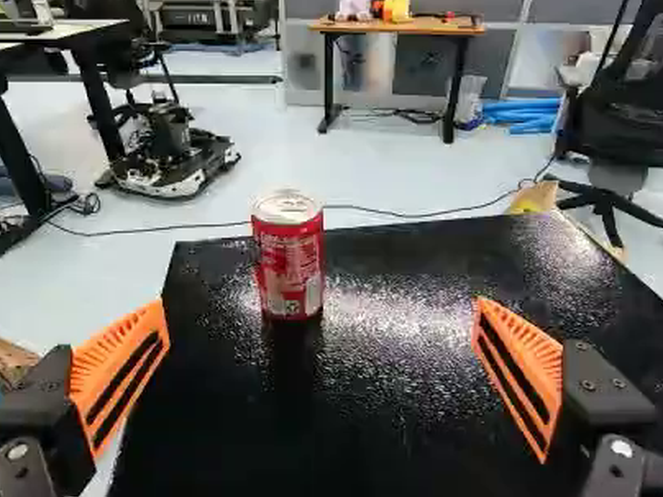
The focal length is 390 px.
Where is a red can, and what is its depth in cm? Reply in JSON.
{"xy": [289, 261], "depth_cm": 30.9}
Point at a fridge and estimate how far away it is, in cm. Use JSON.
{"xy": [383, 473], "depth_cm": 24.7}
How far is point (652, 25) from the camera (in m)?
1.314
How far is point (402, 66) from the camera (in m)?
2.948
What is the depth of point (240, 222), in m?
1.885
